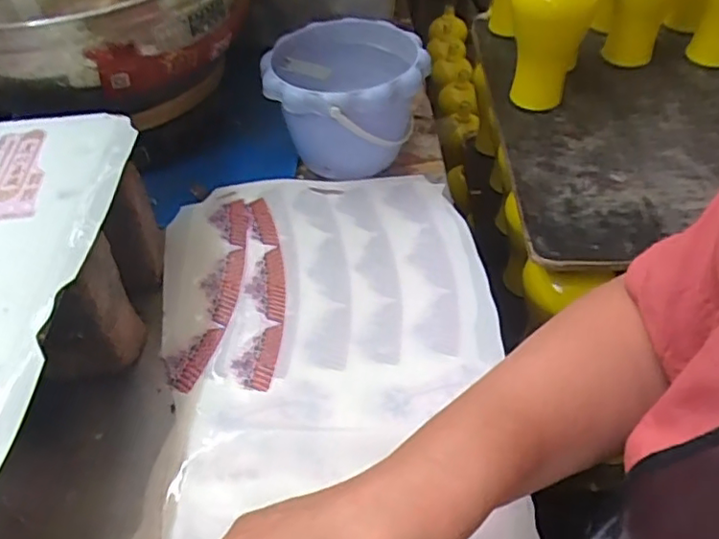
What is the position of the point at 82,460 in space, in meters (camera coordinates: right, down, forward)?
(-0.193, 0.133, 0.420)

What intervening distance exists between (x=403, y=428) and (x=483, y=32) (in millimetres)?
862

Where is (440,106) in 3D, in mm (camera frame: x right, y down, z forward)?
(205, -412, 1564)

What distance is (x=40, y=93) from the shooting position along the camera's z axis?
50.9 centimetres

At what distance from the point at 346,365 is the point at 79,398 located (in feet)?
0.658

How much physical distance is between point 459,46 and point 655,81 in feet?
3.607

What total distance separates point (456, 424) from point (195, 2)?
416mm

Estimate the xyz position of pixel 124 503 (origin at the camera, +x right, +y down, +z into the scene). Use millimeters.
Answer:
(-157, 156, 402)

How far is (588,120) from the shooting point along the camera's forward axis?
2.758 ft

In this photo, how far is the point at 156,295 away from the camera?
0.527m

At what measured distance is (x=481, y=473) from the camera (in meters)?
0.264

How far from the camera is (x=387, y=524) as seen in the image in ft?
0.800

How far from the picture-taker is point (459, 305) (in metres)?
0.509

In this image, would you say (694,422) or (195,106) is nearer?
(694,422)

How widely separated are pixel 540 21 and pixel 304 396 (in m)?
0.567

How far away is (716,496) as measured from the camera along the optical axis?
232 millimetres

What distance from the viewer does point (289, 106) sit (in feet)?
1.813

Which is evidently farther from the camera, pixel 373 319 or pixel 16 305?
pixel 373 319

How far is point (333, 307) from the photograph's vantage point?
0.516 m

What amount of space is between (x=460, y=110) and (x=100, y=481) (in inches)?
50.82

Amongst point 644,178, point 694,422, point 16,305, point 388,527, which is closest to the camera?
point 388,527

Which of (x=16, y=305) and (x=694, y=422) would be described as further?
(x=16, y=305)

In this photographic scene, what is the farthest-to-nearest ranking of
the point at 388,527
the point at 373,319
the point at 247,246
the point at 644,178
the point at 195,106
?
the point at 644,178 > the point at 195,106 > the point at 247,246 > the point at 373,319 > the point at 388,527
